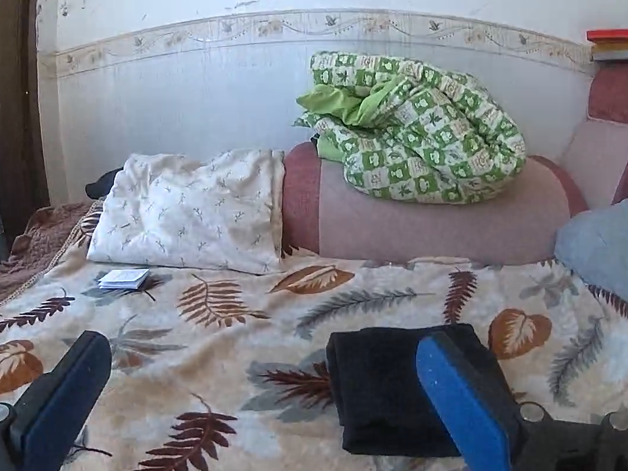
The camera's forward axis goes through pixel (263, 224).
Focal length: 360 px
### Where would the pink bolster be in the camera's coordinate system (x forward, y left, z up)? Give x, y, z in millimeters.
(707, -310, 4)

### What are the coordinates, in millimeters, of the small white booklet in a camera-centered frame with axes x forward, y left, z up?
(600, 244, -90)

